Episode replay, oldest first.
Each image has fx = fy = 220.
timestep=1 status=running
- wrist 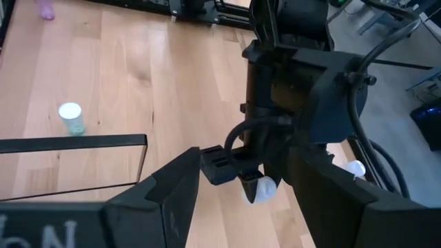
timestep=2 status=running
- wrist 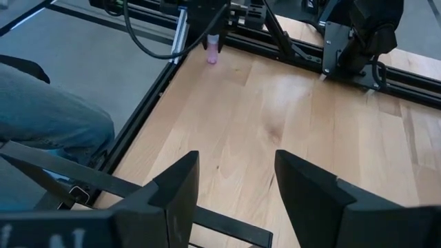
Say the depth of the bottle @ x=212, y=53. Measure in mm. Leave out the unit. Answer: 471
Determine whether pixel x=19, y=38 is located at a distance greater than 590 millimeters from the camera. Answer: Yes.
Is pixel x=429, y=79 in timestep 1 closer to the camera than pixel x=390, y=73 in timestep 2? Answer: No.
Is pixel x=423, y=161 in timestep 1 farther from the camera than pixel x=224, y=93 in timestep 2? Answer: Yes.
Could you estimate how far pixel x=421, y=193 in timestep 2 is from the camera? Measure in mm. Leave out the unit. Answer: 371
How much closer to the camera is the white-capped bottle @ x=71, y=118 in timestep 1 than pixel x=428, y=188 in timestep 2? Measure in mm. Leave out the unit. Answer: 79
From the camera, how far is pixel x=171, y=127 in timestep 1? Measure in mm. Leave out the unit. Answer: 415
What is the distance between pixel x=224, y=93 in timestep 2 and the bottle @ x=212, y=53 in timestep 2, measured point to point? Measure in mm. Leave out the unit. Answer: 93
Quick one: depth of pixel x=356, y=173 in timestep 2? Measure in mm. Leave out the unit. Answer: 380
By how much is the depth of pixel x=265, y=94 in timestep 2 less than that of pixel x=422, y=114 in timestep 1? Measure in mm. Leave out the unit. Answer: 2019
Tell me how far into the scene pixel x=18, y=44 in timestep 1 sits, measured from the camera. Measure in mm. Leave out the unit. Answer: 383
